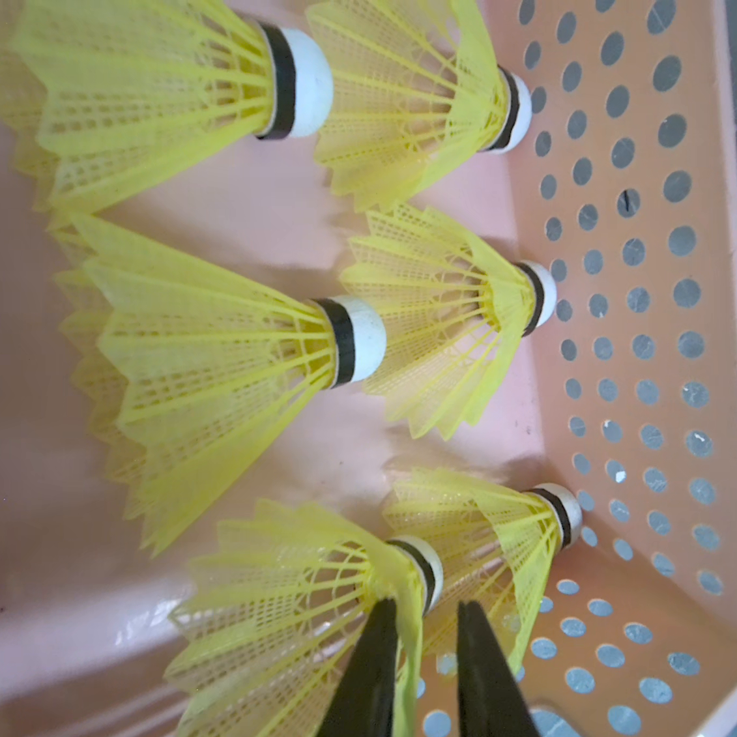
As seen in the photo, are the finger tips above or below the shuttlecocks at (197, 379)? In the photo, the finger tips are below the shuttlecocks at (197, 379).
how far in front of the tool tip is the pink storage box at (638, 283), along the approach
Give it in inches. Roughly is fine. Looks like 3 in.
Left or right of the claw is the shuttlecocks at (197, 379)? Should be left.
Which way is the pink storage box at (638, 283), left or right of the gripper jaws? Right, I think.
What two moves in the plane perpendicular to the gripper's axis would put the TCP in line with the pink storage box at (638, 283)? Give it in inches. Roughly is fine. Shift 3 in to the right and 2 in up.
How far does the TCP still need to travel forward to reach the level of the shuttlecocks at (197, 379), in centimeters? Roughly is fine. Close to 2 cm.
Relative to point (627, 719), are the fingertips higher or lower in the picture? In the picture, the fingertips appear higher than point (627, 719).
